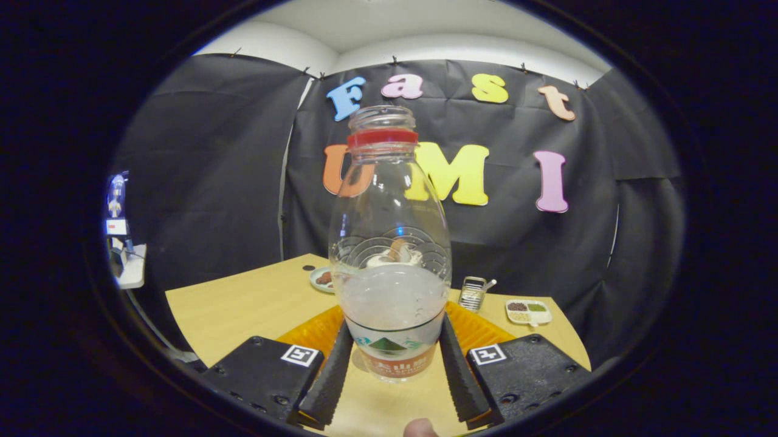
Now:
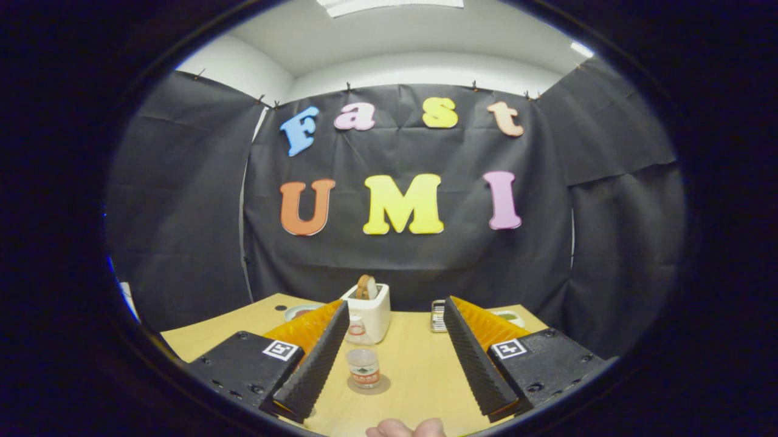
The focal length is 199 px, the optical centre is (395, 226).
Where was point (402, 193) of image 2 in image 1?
[448, 161]
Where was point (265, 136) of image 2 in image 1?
[312, 103]
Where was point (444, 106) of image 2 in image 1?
[494, 82]
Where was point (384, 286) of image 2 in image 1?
[416, 255]
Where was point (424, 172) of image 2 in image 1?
[472, 143]
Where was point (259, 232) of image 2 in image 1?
[300, 191]
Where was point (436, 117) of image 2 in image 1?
[486, 92]
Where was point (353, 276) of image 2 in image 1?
[389, 240]
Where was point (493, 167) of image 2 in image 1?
[544, 146]
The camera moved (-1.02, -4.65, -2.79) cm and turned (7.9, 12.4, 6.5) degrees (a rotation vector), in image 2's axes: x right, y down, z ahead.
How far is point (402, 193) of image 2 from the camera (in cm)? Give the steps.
Match in image 1: (448, 161)
Lens distortion: too large to triangulate
Depth ~ 86.8 cm
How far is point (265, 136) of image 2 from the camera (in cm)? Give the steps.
Match in image 1: (312, 103)
Lens distortion: too large to triangulate
Depth ~ 106.6 cm
